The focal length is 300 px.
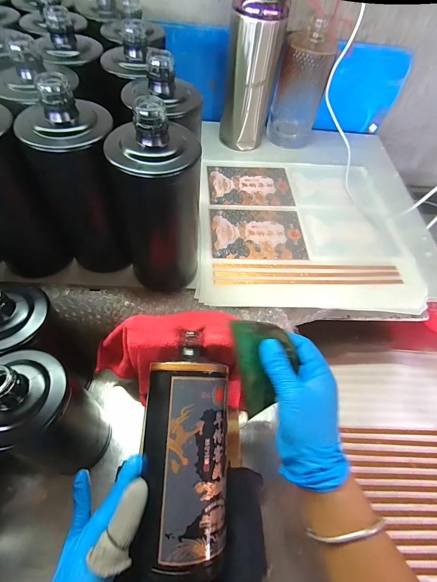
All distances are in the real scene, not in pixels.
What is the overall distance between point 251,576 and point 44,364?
269 millimetres

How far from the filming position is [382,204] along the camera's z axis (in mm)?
501

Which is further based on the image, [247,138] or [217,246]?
[247,138]

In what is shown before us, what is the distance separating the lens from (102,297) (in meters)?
0.333

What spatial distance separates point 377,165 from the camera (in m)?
0.563

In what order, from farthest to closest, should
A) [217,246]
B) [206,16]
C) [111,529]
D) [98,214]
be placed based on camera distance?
[206,16] > [217,246] > [98,214] > [111,529]

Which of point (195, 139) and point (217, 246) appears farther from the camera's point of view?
point (217, 246)

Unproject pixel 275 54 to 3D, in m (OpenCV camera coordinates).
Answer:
(0.086, -0.358, 0.450)

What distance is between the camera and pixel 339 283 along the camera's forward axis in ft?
1.313

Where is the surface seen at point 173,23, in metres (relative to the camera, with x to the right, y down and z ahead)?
(-0.072, -0.436, 0.484)

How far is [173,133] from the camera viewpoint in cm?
24.9

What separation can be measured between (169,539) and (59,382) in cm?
15.1

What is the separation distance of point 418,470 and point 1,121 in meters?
0.575

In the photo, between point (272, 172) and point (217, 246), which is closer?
point (217, 246)

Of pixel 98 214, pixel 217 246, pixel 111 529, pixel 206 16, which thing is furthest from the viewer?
pixel 206 16

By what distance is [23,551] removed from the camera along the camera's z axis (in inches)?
12.43

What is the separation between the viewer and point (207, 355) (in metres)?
0.316

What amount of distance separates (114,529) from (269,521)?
19.2cm

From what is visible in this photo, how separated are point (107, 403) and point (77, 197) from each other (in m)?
0.441

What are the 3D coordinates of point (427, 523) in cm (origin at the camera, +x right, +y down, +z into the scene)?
(24.1, 26.9, 34.4)

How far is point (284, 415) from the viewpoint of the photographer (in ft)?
0.840

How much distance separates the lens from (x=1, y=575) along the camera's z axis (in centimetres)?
30.3

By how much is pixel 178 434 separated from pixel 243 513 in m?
0.131
